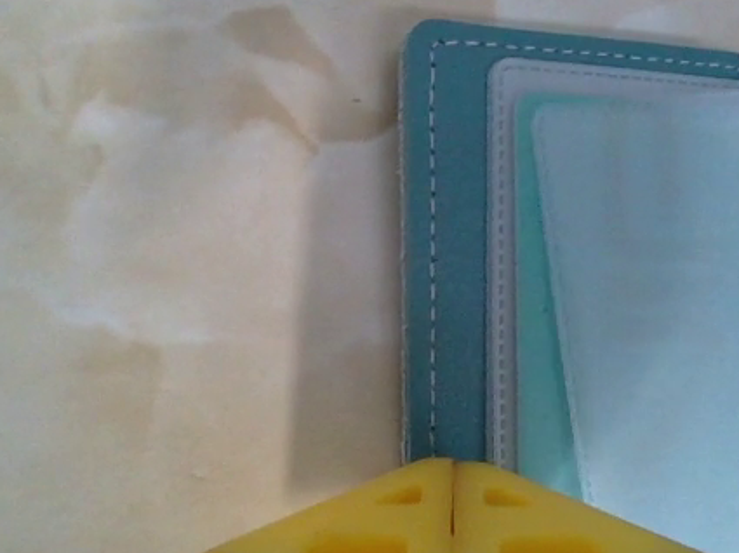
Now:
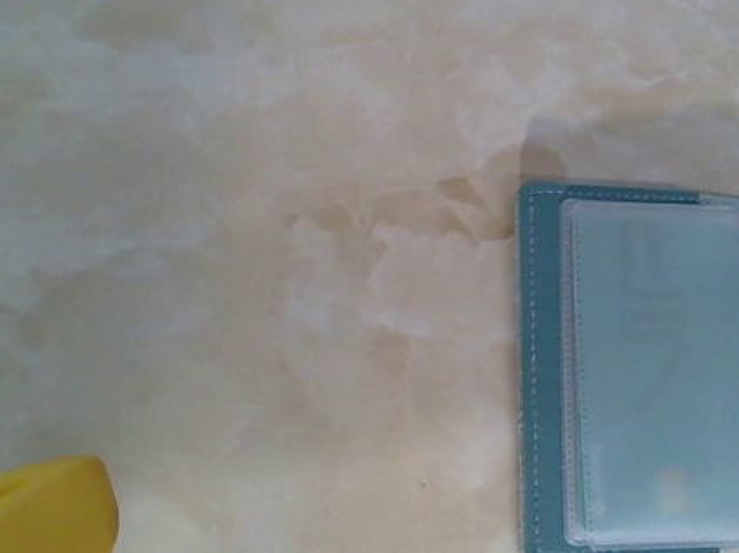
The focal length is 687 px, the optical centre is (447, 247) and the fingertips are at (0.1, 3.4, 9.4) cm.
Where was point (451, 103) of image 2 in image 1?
out of view
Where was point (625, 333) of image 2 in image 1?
[611, 326]
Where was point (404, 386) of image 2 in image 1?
[151, 452]
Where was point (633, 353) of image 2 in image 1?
[626, 365]
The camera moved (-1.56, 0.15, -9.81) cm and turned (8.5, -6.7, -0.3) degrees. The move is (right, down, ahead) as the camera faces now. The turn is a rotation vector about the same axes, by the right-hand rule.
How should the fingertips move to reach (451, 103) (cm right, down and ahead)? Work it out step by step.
In image 1: out of view, so can't triangulate
Depth by eye ≈ 20.2 cm
Right of the camera = (x − centre x) × depth ÷ focal length = (451 − 447) × 20.2 ÷ 687 = 0.1 cm
Down from the camera = (y − centre y) × depth ÷ focal length = (103 − 247) × 20.2 ÷ 687 = -4.2 cm
Offset = (right, down, depth) − fingertips = (0.1, -4.2, 20.2) − (0.1, 3.4, 9.4) = (0.0, -7.6, 10.8) cm
Between the fingers? no
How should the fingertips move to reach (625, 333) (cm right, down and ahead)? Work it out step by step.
In image 1: (611, 326)
Lens distortion: small
Without the rotation = (611, 326) rotated by (-8.5, 6.7, 0.3) degrees = (704, 438)
Parallax in y = 438 − 333 = 105 px
Pixels from centre = 438 − 247 = 191 px
Depth = (focal length × move down − pixels from centre × move ahead) ÷ parallax = (687 × 0.15 − 191 × (-9.81)) ÷ 105 = (103.05 − (-1873.71)) ÷ 105 = 1976.76 ÷ 105 = 18.8 cm
Right of the camera = (x − centre x) × depth ÷ focal length = (625 − 447) × 18.8 ÷ 687 = 4.9 cm
Down from the camera = (y − centre y) × depth ÷ focal length = (333 − 247) × 18.8 ÷ 687 = 2.4 cm
Offset = (right, down, depth) − fingertips = (4.9, 2.4, 18.8) − (0.1, 3.4, 9.4) = (4.8, -1.0, 9.4) cm
Between the fingers? no
